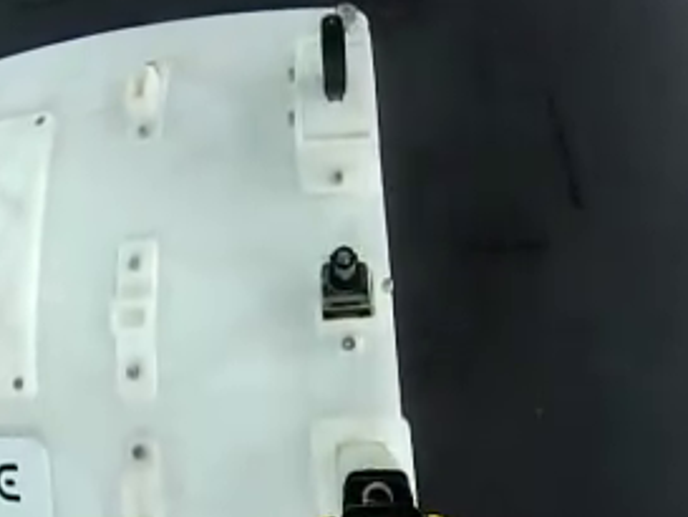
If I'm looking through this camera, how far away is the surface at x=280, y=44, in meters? 0.219 m.
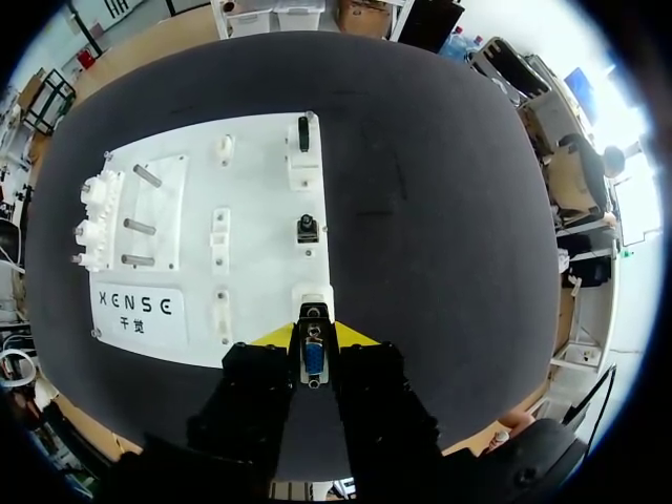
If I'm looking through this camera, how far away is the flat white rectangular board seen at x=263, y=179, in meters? 0.193 m.
